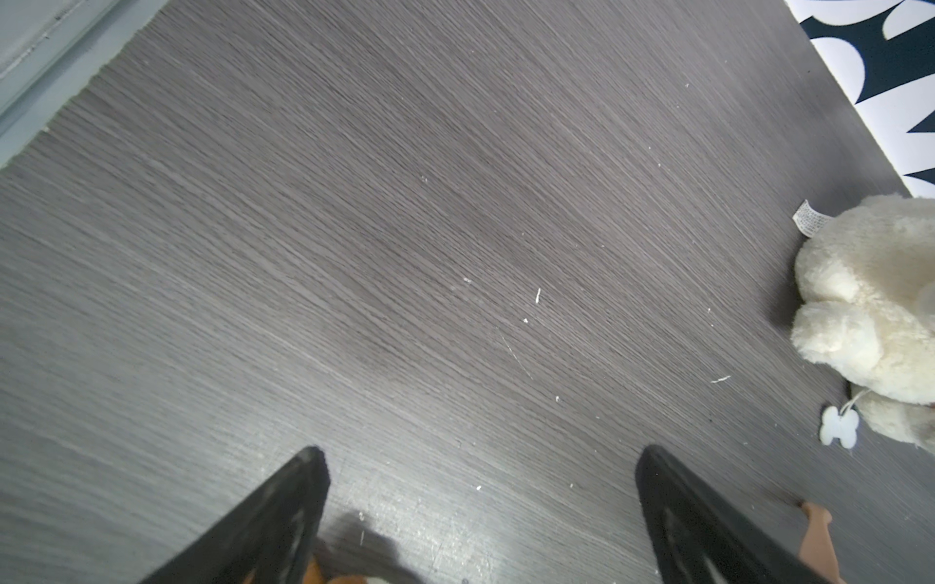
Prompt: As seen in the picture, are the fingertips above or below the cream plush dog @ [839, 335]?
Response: The fingertips appear below the cream plush dog @ [839, 335] in the picture.

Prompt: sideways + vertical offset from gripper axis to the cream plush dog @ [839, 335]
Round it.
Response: You'd move 27 centimeters right and 6 centimeters down.

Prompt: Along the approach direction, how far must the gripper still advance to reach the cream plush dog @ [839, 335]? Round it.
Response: Roughly 14 centimeters.

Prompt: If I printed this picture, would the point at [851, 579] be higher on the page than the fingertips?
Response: No.

